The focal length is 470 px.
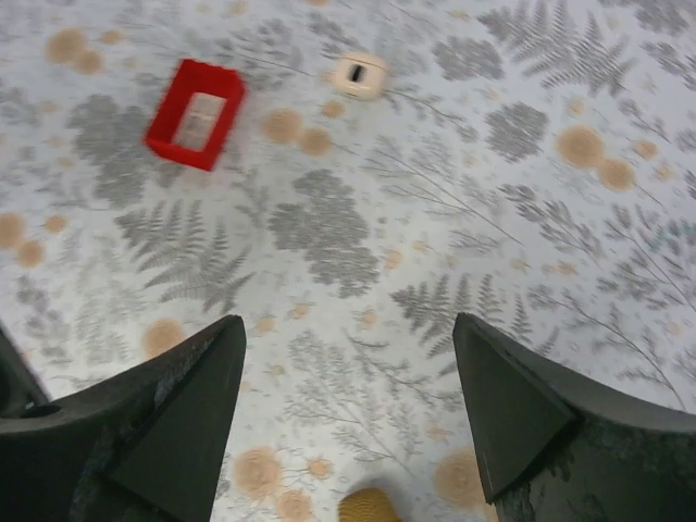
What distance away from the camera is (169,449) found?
88 millimetres

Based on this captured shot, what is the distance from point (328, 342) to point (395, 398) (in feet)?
0.25

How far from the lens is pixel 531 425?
0.09 m

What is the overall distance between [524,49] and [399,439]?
39.1 cm

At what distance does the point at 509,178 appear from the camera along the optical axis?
435 mm

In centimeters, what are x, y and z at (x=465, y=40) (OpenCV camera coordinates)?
(12.0, -22.3, 47.5)

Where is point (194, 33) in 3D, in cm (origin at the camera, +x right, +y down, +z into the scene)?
(-16.8, -24.9, 51.5)

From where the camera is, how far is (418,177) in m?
0.45

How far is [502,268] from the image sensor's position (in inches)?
16.38

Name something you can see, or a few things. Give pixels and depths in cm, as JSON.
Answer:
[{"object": "pale block", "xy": [359, 74], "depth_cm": 45.8}]

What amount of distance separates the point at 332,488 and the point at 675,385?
0.29 m

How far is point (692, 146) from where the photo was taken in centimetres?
42.3

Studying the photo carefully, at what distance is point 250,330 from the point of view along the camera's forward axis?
0.43 metres

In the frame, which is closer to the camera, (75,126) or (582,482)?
(582,482)

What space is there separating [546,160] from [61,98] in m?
0.51

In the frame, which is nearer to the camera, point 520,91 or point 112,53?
point 520,91

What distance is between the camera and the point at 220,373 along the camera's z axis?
0.12 meters

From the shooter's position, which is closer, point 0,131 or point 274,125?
point 274,125
